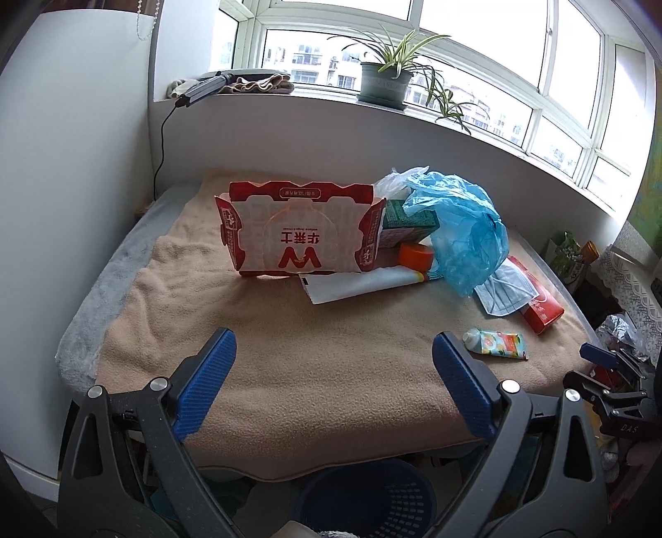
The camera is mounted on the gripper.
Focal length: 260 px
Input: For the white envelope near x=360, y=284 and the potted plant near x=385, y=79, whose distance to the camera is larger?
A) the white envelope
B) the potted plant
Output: B)
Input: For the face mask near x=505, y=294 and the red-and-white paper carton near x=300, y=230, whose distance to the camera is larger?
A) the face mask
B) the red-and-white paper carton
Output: A)
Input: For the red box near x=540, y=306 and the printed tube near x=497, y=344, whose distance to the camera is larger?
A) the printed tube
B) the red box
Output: B)
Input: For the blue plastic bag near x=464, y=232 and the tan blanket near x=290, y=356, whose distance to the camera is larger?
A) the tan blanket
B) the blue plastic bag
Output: B)
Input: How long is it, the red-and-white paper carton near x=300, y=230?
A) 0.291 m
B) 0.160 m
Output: B)
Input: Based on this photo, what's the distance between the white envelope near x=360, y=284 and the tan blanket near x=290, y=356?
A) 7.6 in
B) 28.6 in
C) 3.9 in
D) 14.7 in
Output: C)
